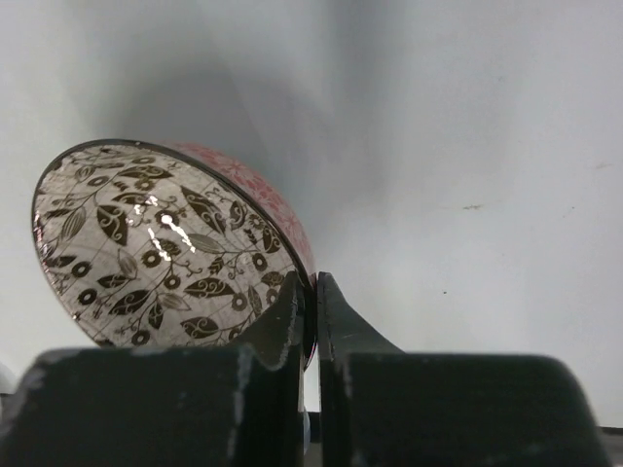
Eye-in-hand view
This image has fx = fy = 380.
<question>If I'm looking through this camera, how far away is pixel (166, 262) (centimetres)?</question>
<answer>19.2 cm.</answer>
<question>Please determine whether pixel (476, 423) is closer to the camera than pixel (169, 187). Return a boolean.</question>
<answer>True</answer>
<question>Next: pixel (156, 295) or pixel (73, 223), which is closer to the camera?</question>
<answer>Pixel (73, 223).</answer>
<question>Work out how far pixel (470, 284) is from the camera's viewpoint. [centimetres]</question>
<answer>18.2 cm.</answer>
